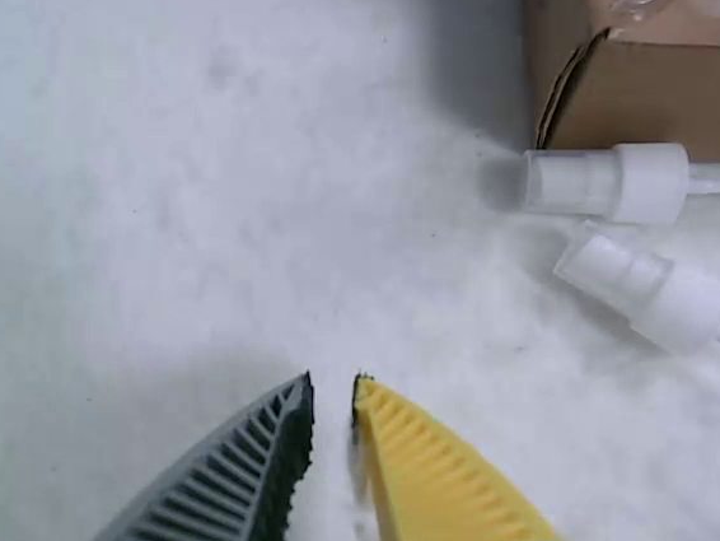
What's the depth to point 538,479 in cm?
15.2
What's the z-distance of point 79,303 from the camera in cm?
17.5
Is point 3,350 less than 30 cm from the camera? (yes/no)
Yes.
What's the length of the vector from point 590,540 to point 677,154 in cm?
10.9
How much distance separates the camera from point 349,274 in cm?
17.3
